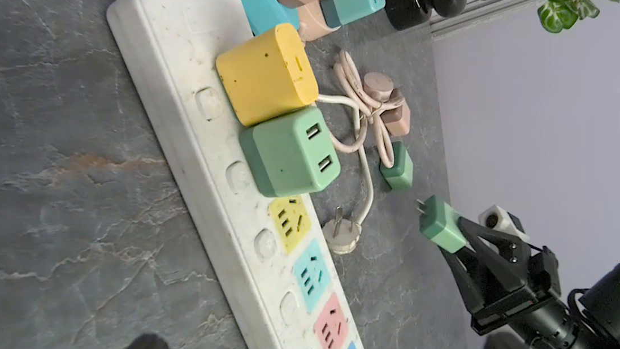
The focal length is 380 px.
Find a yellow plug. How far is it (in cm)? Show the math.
Location: (267, 75)
Endpoints: (227, 93), (308, 58)
Size in pixels = √((308 − 227)² + (93 − 58)²) = 88 px
Real size ≈ 4.8 cm
Distance = focal length × real size / size in pixels = 380 × 4.8 / 88 = 20.7 cm
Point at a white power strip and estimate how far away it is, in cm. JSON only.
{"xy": [176, 25], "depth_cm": 19.5}
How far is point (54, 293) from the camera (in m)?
0.156
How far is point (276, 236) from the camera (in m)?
0.234
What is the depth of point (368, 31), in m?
0.503
